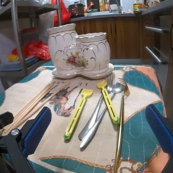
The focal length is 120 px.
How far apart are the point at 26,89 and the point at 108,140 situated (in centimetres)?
27.7

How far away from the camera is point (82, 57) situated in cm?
28.0

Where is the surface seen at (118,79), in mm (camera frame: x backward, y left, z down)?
(-303, -86, -18)

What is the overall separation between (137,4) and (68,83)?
2.049m

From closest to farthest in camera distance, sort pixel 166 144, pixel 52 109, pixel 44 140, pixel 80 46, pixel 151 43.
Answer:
pixel 166 144 → pixel 44 140 → pixel 52 109 → pixel 80 46 → pixel 151 43

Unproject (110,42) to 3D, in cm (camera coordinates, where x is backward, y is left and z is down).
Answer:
(-161.6, -35.4, -66.1)

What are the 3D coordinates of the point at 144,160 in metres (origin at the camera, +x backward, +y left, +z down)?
(-0.109, -0.067, 0.094)

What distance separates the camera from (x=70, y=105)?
0.234 meters

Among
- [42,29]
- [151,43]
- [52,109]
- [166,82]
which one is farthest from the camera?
[42,29]

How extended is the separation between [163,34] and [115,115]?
74.8 centimetres

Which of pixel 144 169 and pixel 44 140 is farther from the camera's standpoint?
pixel 44 140

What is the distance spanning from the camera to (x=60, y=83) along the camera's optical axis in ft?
1.060

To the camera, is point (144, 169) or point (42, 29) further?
point (42, 29)

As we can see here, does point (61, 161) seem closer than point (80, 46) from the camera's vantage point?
Yes

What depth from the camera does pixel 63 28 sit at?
0.265 meters

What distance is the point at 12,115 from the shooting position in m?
0.145

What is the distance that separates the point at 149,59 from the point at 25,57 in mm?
1150

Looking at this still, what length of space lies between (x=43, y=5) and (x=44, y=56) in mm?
396

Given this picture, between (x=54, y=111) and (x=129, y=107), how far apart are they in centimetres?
14.3

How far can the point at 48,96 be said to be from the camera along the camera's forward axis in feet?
0.897

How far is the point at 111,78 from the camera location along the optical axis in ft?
1.023

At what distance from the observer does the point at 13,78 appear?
2.914 ft

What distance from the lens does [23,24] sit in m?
0.935
